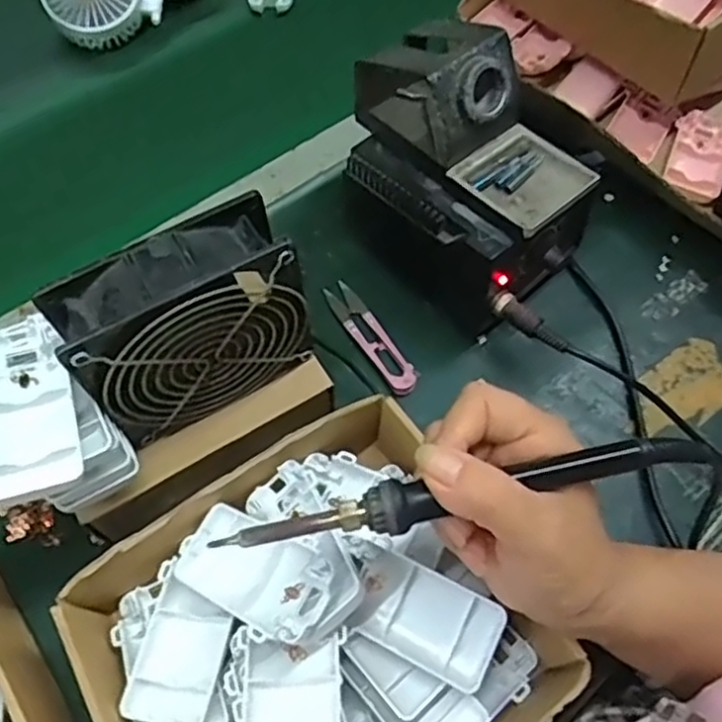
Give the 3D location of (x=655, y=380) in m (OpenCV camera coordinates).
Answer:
(0.206, 0.013, 0.482)

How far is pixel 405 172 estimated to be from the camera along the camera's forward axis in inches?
18.39

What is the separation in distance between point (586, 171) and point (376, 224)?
16.5cm

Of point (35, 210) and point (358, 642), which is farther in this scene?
point (35, 210)

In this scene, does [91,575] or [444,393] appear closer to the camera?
[91,575]

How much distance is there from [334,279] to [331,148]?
0.416 ft

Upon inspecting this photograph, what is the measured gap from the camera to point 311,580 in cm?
34.3

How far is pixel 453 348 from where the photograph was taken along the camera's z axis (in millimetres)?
509

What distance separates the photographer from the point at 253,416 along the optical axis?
1.422 ft

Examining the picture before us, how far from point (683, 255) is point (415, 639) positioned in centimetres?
36.2

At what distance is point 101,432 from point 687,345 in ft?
1.311

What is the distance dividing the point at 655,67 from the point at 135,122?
500mm

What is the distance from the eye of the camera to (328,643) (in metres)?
0.345

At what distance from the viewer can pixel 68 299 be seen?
32.4 cm

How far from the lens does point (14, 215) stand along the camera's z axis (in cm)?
70.9

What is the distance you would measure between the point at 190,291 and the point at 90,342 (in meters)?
0.050

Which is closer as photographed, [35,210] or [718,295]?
[718,295]

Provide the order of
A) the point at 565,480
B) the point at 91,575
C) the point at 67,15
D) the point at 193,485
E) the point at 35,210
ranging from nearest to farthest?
1. the point at 565,480
2. the point at 91,575
3. the point at 193,485
4. the point at 67,15
5. the point at 35,210

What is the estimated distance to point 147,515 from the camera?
1.404 ft

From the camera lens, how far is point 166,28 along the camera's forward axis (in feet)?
2.219

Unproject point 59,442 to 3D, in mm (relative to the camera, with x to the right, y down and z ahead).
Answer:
(-140, 38, 321)

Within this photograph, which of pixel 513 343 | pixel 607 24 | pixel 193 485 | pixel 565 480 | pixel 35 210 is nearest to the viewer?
pixel 565 480

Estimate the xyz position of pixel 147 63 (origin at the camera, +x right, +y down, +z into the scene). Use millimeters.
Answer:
(-217, -302, 688)
